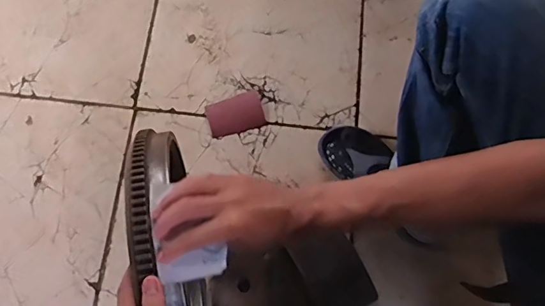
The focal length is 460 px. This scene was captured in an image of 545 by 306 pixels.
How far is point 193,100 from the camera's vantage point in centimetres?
84.3

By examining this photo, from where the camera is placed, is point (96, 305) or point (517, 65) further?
point (96, 305)

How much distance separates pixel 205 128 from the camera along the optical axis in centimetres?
83.0

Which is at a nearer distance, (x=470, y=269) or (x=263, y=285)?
(x=263, y=285)

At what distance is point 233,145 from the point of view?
823 millimetres

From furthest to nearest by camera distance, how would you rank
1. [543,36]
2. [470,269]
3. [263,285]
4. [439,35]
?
1. [470,269]
2. [263,285]
3. [439,35]
4. [543,36]

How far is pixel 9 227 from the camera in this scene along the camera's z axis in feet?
2.516

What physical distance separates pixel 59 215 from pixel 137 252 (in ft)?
1.343

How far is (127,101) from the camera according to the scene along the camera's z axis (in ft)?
2.755

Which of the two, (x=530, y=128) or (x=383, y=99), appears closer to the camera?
(x=530, y=128)

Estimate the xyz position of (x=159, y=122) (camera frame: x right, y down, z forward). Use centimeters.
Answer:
(-20.4, -5.5, 82.8)

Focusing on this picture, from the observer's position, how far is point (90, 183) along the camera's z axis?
79.5 centimetres

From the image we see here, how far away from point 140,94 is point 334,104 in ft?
1.178

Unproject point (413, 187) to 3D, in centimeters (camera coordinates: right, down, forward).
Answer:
(12.6, 3.1, 41.2)

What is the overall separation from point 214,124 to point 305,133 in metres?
0.166

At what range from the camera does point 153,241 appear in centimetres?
44.6

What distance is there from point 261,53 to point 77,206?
0.430m

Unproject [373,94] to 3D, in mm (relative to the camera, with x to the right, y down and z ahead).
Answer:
(188, -109, 853)

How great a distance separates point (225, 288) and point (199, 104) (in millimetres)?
329

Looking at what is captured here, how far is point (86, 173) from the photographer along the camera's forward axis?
2.625 feet

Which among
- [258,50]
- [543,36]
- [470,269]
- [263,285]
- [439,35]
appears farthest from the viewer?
[258,50]

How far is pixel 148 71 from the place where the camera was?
86.1 centimetres

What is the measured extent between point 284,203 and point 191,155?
404 millimetres
